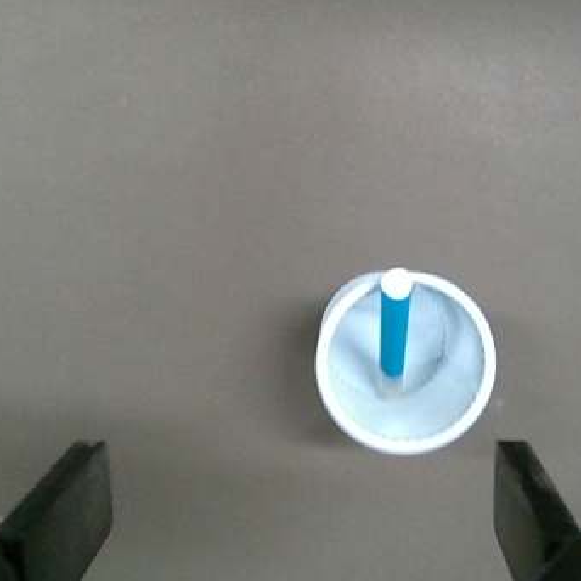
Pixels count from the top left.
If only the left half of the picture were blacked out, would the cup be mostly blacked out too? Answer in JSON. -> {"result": "no"}
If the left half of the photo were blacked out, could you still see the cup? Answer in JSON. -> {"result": "yes"}
